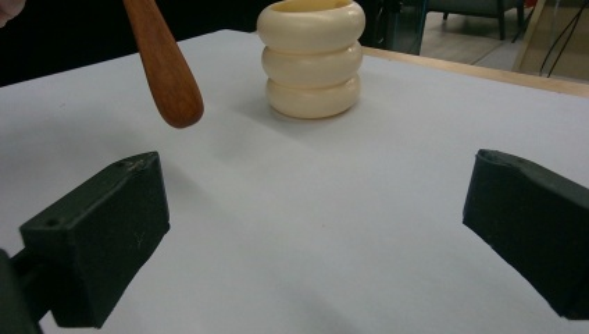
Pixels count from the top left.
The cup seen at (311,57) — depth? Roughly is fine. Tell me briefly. Somewhere near 270 millimeters.
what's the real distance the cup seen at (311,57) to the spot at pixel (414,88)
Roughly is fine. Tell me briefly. I get 153 millimeters.
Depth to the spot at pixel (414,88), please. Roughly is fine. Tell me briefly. It's 356 millimeters away.
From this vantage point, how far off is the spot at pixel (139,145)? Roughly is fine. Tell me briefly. I'd estimate 291 millimeters.
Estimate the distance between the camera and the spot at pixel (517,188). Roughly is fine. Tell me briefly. Somewhere near 74 millimeters.
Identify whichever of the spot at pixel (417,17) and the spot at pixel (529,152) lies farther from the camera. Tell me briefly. I think the spot at pixel (417,17).
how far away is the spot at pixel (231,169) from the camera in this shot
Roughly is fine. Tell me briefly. Close to 251 millimeters.
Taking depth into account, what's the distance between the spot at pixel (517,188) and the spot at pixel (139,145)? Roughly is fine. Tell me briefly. roughly 300 millimeters
